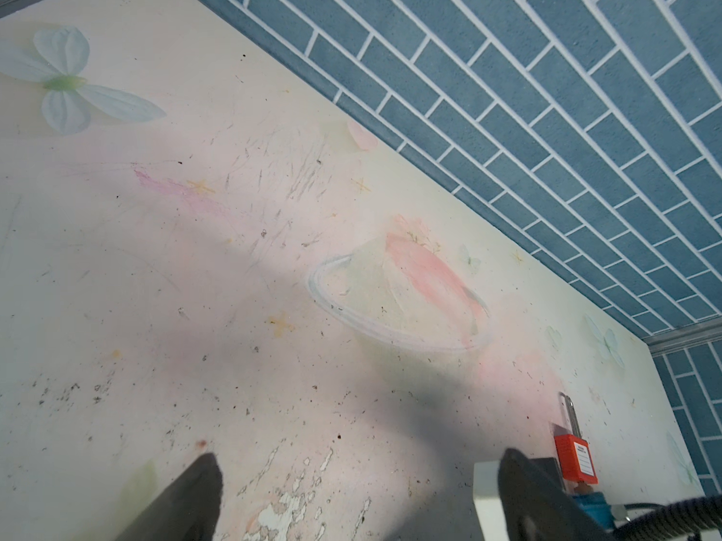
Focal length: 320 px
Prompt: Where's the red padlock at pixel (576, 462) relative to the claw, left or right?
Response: Right

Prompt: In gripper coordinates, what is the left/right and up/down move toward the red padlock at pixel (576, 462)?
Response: Right 0.264 meters and down 0.267 meters

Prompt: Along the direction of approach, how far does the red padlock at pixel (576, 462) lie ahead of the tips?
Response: 0.188 meters

